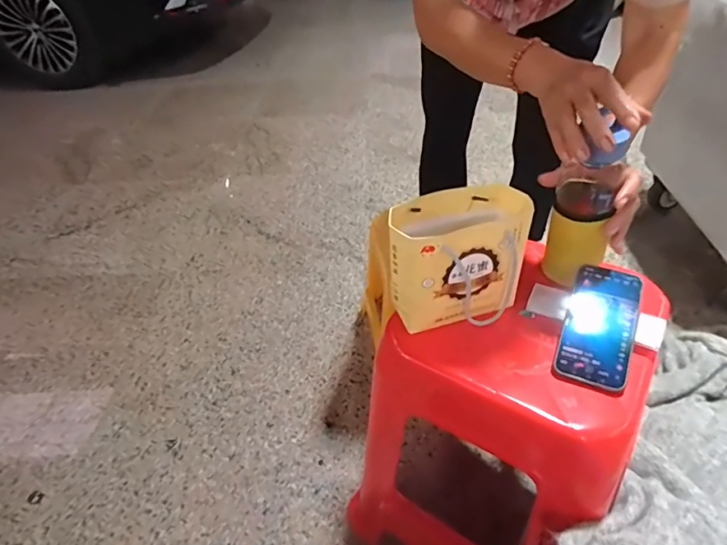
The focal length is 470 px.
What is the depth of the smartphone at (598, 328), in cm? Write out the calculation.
Opposite edges: (610, 269), (586, 385)
Physical size across the line of sight ≈ 14.3 cm
Size in pixels = √((610 − 586)² + (385 − 269)²) = 118 px
Distance = focal length × physical size ÷ size in pixels = 470 × 14.3 ÷ 118 = 57.0 cm
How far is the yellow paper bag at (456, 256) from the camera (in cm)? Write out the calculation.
Opposite edges: (457, 188), (457, 322)
Physical size across the line of sight ≈ 17.0 cm
Size in pixels = 322 − 188 = 134 px
Distance = focal length × physical size ÷ size in pixels = 470 × 17.0 ÷ 134 = 59.6 cm
